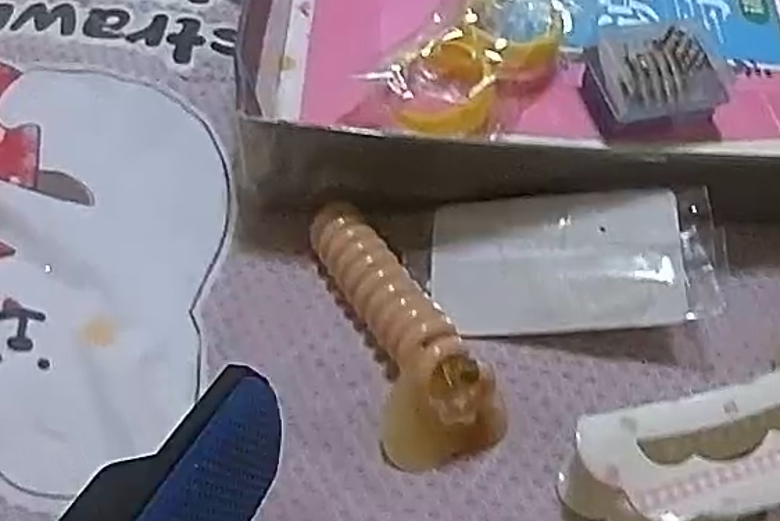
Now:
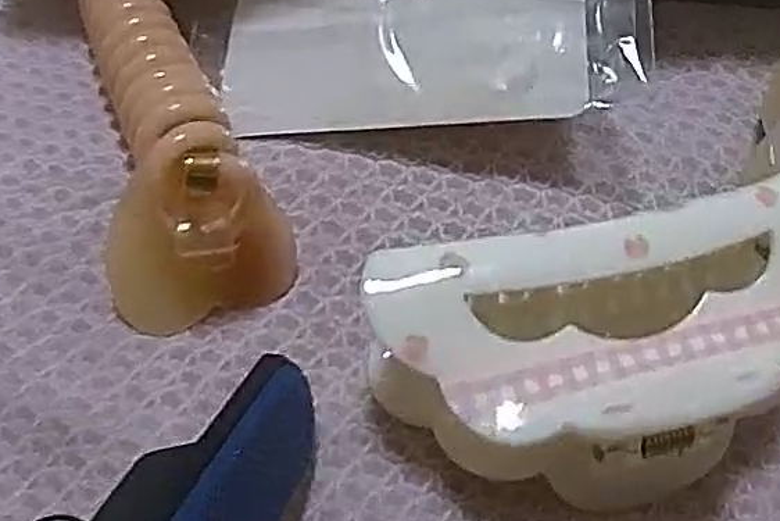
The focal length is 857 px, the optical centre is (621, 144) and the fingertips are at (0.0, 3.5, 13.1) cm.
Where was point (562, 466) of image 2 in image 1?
out of view
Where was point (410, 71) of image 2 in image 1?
[569, 296]
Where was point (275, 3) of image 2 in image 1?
[461, 241]
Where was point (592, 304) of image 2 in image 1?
[707, 442]
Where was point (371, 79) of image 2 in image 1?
[542, 301]
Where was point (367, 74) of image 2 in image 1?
[538, 297]
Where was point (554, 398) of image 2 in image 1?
[689, 497]
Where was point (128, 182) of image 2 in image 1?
[384, 373]
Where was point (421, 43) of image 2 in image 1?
[574, 277]
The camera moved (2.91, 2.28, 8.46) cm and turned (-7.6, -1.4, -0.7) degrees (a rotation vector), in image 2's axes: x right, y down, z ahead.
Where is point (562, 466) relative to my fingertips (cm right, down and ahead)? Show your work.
Match in image 1: out of view, so can't triangulate
Depth: about 11.7 cm
Right of the camera: about -0.8 cm
Down from the camera: about 4.6 cm
From the fingertips = (right, down, depth) - fingertips = (-0.8, 4.6, 11.7) - (0.0, 3.5, 13.1) = (-0.8, 1.1, -1.4) cm
Between the fingers? yes
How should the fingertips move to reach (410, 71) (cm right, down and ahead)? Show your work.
Match in image 1: (569, 296)
Lens distortion: small
With the camera's turn undone = (569, 296) rotated by (7.6, 1.4, 0.7) degrees = (589, 180)
Disparity in x = 589 - 410 = 179 px
Pixels from centre = 589 - 621 = -32 px
Depth = (focal length * move right - pixels from centre * move ahead) / disparity = (857 * 2.91 - (-32) * 8.46) / 179 = (2493.87 - (-270.72)) / 179 = 2764.59 / 179 = 15.4 cm
Right of the camera = (x - centre x) * depth / focal length = (410 - 621) * 15.4 / 857 = -3.8 cm
Down from the camera = (y - centre y) * depth / focal length = (71 - 144) * 15.4 / 857 = -1.3 cm
From the fingertips = (right, down, depth) - fingertips = (-3.8, -1.3, 15.4) - (0.0, 3.5, 13.1) = (-3.8, -4.8, 2.3) cm
Between the fingers? no
